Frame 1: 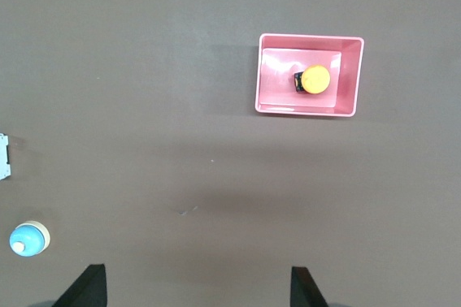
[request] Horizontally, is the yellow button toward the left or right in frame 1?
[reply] right
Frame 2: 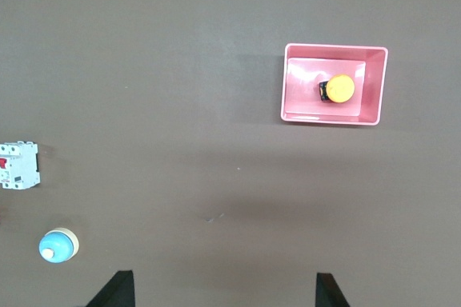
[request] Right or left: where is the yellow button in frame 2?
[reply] right
